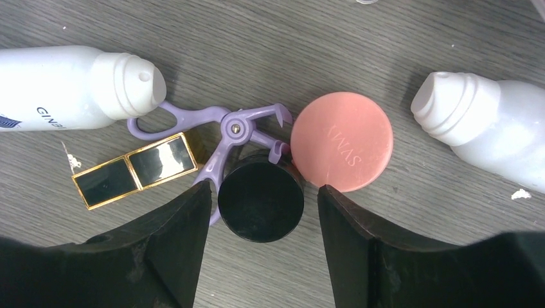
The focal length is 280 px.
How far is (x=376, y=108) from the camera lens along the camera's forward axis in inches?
5.70

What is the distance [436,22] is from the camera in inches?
5.88

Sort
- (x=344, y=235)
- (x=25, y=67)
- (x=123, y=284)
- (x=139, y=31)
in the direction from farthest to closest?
(x=139, y=31) → (x=25, y=67) → (x=344, y=235) → (x=123, y=284)

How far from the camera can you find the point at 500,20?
0.481 ft

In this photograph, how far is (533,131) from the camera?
0.12 meters

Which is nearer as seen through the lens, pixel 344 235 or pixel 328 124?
pixel 344 235

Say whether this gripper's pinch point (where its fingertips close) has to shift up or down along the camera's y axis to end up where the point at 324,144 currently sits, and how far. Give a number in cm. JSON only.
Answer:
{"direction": "up", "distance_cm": 2.5}

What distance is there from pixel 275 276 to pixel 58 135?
0.17 meters

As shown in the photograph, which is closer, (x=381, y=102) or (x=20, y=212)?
(x=381, y=102)

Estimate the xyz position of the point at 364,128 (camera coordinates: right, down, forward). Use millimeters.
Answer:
(50, -16, 147)

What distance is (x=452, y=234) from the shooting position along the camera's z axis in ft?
0.56

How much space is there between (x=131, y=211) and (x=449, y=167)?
20.3cm

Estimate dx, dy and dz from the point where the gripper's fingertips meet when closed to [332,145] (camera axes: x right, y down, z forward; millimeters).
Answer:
(37, -25, 1)

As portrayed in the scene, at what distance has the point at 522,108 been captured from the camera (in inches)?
4.66

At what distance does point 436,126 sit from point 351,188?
0.05 meters

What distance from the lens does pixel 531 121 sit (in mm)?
118

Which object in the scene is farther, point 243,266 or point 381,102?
point 243,266

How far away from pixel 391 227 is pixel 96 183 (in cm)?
15.6

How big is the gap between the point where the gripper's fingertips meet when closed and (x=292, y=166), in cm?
2.0

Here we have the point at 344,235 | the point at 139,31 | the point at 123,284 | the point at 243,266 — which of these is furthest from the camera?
the point at 243,266

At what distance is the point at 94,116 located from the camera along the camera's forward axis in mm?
139

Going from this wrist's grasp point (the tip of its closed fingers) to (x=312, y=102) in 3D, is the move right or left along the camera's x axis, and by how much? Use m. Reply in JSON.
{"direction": "right", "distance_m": 0.026}

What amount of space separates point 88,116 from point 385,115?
0.499 ft

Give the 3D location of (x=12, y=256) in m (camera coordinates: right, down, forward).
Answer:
(-0.036, 0.014, 0.038)

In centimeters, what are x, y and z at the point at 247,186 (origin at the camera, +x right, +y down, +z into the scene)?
(-1.1, 1.5, 14.0)

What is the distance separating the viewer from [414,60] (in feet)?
0.51

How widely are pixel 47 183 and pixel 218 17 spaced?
0.16m
